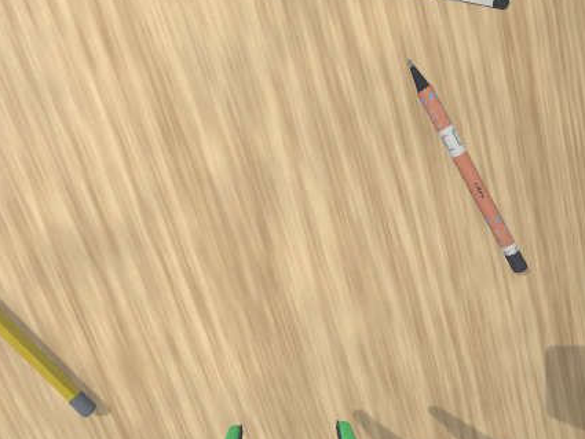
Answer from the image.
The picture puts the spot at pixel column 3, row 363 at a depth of 172 millimetres.
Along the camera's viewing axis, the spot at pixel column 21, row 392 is 174 millimetres out.
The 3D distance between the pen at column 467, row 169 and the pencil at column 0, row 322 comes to 255 millimetres.
